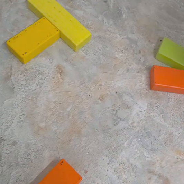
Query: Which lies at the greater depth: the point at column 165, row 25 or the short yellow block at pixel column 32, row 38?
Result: the point at column 165, row 25
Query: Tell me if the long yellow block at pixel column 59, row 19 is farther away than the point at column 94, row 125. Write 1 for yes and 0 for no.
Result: 1
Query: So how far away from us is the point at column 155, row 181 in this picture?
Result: 25.0 centimetres
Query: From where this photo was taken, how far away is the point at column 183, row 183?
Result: 25.2 centimetres
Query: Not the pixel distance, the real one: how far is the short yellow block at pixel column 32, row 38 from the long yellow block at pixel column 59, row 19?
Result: 4.4 centimetres
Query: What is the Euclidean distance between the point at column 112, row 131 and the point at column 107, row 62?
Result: 9.0 centimetres
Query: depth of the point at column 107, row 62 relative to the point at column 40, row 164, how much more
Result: 6.3 centimetres
